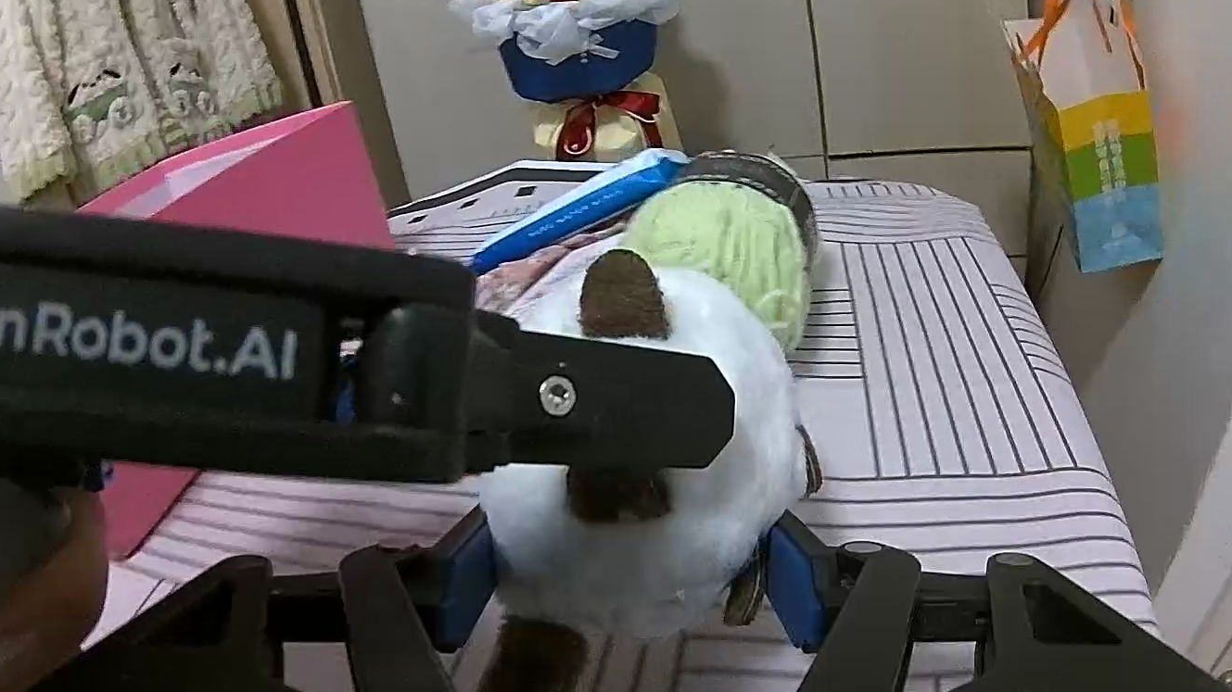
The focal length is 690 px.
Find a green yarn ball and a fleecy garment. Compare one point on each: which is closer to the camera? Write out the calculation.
Green yarn ball: at (727, 232), depth ≈ 24.3 cm
Fleecy garment: at (124, 40), depth ≈ 83.6 cm
Comparison: 24.3 < 83.6
Closer: green yarn ball
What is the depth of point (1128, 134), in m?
0.494
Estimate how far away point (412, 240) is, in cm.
48.5
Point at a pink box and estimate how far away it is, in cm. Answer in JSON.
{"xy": [299, 178], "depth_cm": 34.5}
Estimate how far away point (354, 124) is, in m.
0.397
